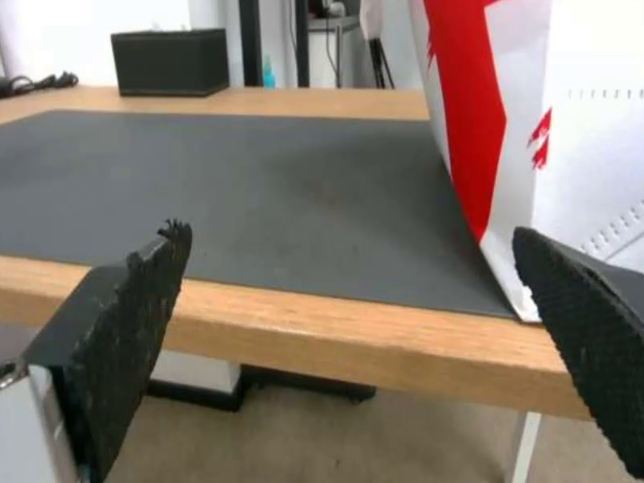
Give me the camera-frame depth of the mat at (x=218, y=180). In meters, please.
0.434 m.
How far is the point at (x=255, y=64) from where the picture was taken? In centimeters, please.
103.9 cm.
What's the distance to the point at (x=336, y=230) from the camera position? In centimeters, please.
34.1 cm.
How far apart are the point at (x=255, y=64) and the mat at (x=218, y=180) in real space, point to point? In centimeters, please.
68.1 cm.
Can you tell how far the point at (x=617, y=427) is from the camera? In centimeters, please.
8.8 cm.
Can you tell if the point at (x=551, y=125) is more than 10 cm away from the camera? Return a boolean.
True
